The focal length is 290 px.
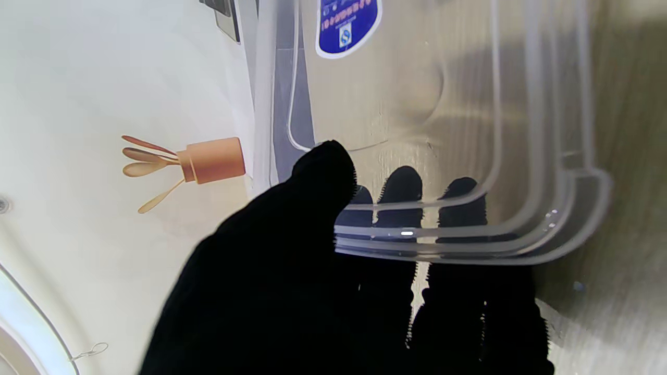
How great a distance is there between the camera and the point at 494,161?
0.11 metres

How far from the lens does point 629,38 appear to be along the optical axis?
0.07 metres

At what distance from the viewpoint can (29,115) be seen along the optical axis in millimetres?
347

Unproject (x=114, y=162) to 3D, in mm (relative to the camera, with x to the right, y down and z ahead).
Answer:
(-320, -39, 401)

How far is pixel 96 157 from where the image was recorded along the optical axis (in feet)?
1.28

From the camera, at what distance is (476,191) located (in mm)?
123

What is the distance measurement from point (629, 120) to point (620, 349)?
0.06m

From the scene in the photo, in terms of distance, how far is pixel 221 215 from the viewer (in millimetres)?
488

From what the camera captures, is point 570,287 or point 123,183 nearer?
point 570,287

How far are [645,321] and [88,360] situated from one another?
2.154 feet

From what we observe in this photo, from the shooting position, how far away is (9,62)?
32.6 cm

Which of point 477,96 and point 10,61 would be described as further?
point 10,61

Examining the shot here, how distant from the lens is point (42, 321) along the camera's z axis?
0.41 metres

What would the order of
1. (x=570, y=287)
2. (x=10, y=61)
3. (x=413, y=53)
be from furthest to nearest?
1. (x=10, y=61)
2. (x=413, y=53)
3. (x=570, y=287)

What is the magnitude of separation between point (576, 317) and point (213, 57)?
48.3 cm

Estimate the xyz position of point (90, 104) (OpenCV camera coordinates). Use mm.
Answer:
(-330, -113, 373)

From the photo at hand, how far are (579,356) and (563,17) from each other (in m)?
0.10
